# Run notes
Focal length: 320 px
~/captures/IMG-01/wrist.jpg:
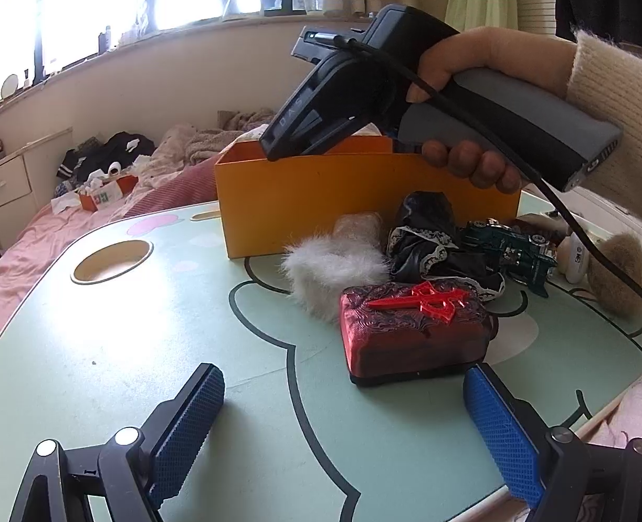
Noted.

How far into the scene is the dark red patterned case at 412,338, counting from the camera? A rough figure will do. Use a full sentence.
The depth of the dark red patterned case at 412,338 is 11 centimeters.
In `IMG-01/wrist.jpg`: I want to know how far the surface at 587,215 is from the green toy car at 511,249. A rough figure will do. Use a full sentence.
The estimated distance from the green toy car at 511,249 to the surface at 587,215 is 83 centimeters.
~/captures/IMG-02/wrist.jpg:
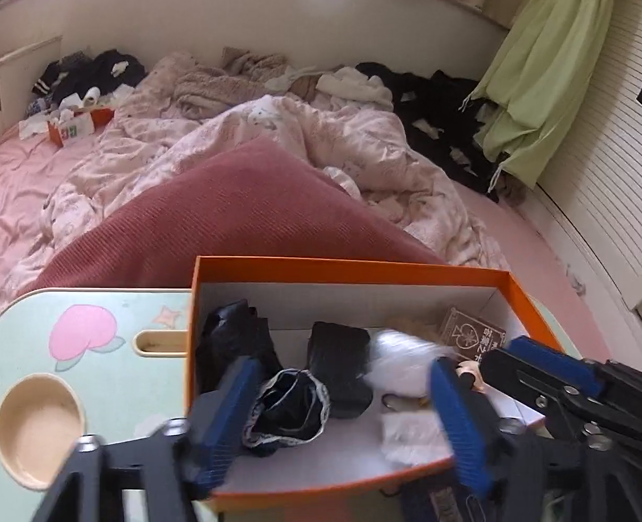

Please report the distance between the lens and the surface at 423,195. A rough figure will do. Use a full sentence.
The surface at 423,195 appears at a camera distance of 64 centimeters.
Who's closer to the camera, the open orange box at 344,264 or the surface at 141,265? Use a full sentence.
Of the surface at 141,265 and the open orange box at 344,264, the one nearer the lens is the open orange box at 344,264.
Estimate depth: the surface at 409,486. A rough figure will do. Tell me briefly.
The scene depth at the surface at 409,486 is 14 centimeters.
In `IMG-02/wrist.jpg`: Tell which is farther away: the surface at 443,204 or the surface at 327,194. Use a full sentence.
Of the surface at 443,204 and the surface at 327,194, the one sitting further away is the surface at 443,204.
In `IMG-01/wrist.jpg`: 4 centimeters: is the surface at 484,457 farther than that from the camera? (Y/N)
Y.
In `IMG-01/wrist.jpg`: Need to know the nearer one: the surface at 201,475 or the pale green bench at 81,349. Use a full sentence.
Between the pale green bench at 81,349 and the surface at 201,475, the nearer to the camera turns out to be the surface at 201,475.
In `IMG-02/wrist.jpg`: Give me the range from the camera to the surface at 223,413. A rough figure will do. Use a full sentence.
Along the camera's viewing axis, the surface at 223,413 is 8 centimeters out.
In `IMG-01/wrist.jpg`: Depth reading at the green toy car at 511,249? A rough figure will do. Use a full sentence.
From where the picture was taken, the green toy car at 511,249 is about 17 centimeters away.
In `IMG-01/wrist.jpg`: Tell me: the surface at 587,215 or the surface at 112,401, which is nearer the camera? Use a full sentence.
Comparing the surface at 587,215 with the surface at 112,401, the nearer to the camera is the surface at 112,401.
